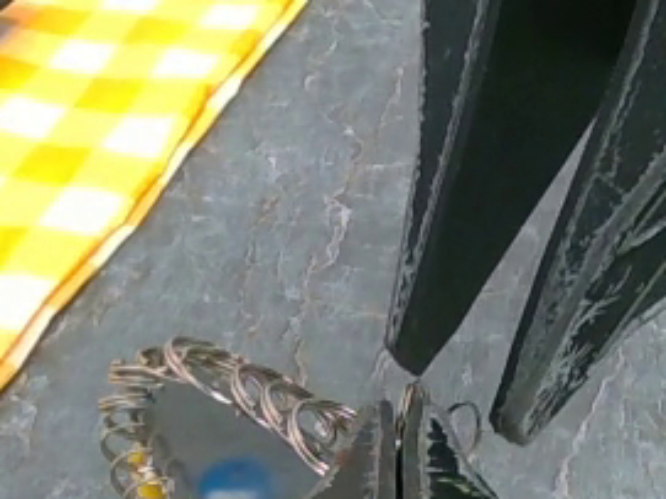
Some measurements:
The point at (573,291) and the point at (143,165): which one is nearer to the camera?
point at (573,291)
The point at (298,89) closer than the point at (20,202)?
No
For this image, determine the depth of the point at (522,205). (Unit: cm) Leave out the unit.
18.3
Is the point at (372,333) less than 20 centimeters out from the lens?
No
